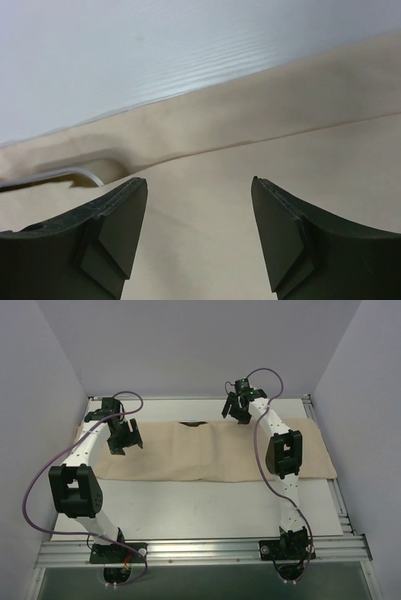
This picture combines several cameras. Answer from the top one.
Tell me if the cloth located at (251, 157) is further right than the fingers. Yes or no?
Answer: Yes
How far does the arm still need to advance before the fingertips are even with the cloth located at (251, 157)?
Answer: Approximately 4.5 cm.
